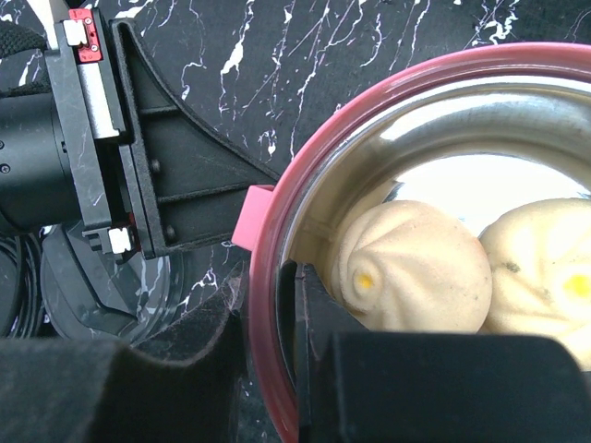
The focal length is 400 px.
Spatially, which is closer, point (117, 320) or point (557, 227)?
point (557, 227)

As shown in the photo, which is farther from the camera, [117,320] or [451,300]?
[117,320]

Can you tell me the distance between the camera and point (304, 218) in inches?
5.01

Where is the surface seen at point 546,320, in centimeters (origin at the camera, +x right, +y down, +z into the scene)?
(7.8, 3.1, 12.3)

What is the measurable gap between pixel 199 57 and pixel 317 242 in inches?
10.27

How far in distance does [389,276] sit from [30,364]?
0.103 meters

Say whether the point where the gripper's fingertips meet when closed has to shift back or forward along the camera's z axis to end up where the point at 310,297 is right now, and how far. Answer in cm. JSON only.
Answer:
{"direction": "back", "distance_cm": 4.3}

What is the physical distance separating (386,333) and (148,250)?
147 millimetres

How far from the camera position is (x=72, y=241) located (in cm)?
34.3

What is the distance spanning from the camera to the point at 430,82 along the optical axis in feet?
0.368

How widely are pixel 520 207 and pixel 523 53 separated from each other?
5.2cm

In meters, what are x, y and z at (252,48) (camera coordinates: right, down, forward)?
(-0.034, -0.138, 0.320)

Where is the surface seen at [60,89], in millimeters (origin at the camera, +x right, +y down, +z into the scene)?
(-87, -49, 148)

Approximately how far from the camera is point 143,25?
35.9 cm

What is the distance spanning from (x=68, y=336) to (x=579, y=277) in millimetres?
377

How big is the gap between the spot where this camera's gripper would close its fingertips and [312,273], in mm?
24

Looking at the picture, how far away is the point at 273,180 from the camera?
7.54 inches

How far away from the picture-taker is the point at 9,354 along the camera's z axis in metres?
0.032

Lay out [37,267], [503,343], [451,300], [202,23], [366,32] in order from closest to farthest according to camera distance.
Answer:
[503,343] < [451,300] < [366,32] < [202,23] < [37,267]

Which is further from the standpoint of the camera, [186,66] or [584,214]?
[186,66]

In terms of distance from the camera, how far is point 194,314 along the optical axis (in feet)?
0.313

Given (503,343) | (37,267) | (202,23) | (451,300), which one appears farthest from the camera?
(37,267)

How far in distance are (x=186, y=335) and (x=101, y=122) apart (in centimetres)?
11.1

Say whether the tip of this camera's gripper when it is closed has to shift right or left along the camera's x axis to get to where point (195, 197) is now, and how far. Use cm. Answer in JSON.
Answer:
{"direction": "left", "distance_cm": 3.7}

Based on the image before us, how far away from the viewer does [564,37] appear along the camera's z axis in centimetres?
24.7

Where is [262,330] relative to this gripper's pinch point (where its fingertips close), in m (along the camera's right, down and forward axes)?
(-0.002, 0.013, -0.032)

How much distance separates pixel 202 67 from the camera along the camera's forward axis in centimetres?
33.5
